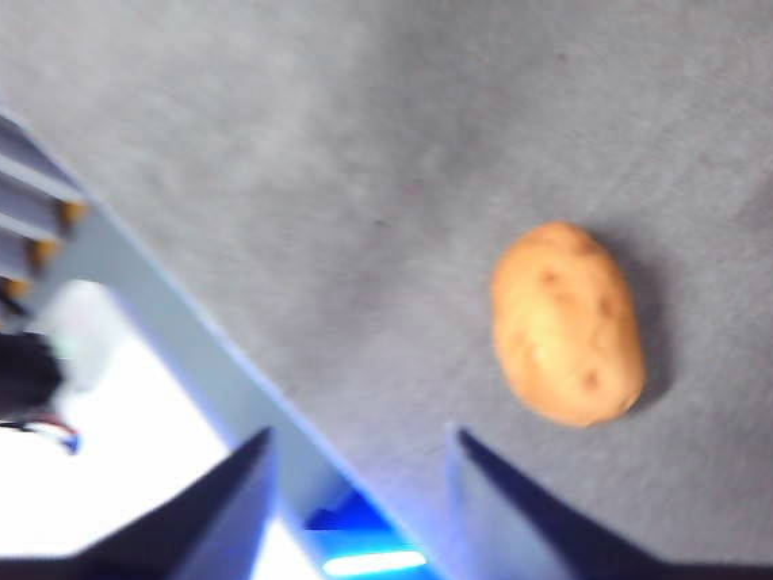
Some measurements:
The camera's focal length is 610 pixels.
The TCP must translate sideways to align with the potato, by 3 inches right.
The remaining forward travel before the fingers are even with the potato is 5 inches.
